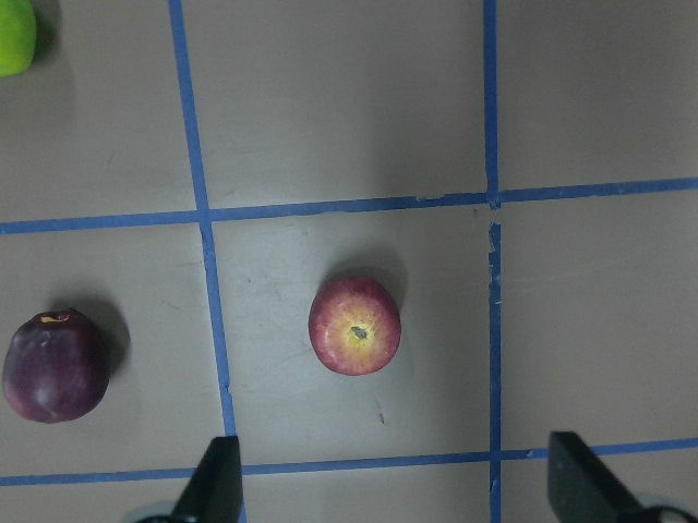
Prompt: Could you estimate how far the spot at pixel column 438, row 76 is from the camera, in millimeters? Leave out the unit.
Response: 395

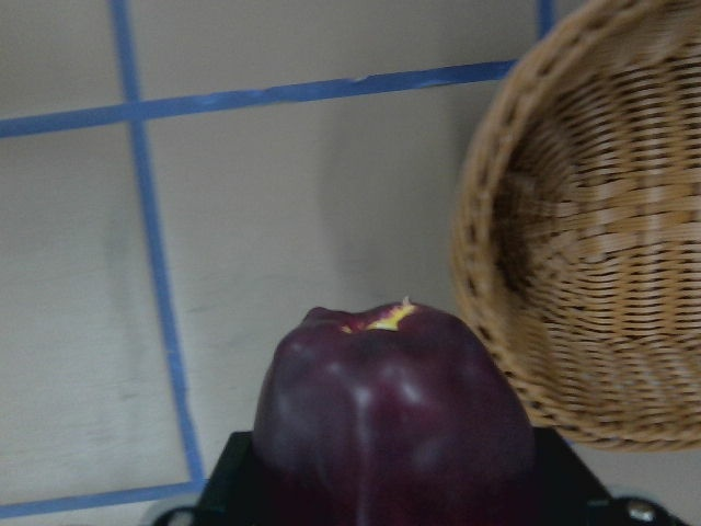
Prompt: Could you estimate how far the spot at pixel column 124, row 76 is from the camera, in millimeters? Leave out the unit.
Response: 281

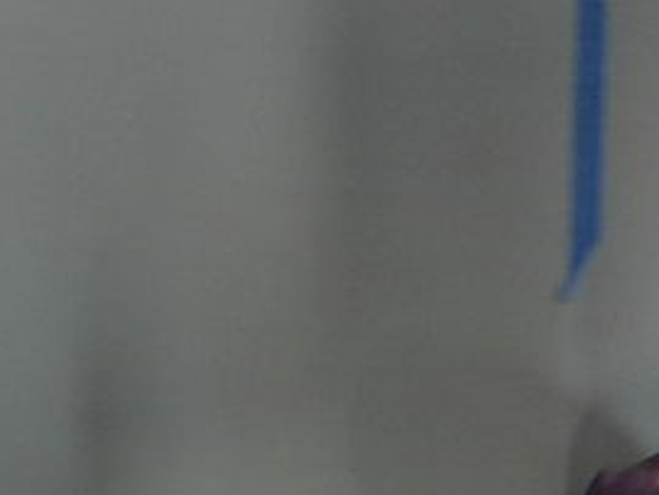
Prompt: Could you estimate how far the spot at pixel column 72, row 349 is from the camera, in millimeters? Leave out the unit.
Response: 308

